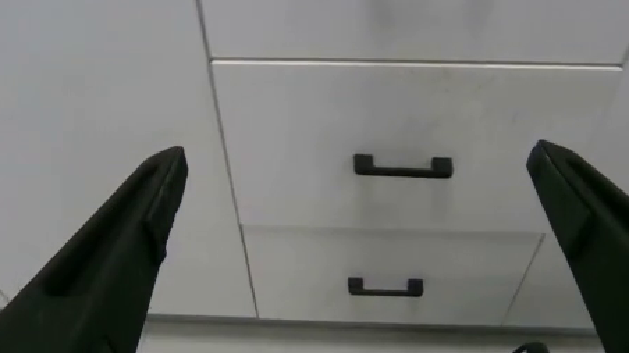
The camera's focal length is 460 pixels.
### Less than 30 inches from the camera: is that where point 201,111 is?
[A] Yes
[B] No
[A]

### Would you say point 181,260 lies more than 10 inches from where the camera is?
[A] No
[B] Yes
[B]

### camera to point 343,191 distance pls
[A] 42.6 inches
[B] 20.1 inches
[B]

### What's the as-the-crow-flies distance from point 201,111 to point 427,113?
[A] 8.8 inches
[B] 21.1 inches
[C] 13.6 inches
[A]

### Are the camera and point 240,11 separated by more than 40 inches?
[A] No
[B] Yes
[A]

### How far back from the lens is point 427,113?
[A] 17.3 inches
[B] 27.2 inches
[A]

### Tell me whether point 116,328 is closer to the camera than point 284,296.
[A] Yes
[B] No
[A]

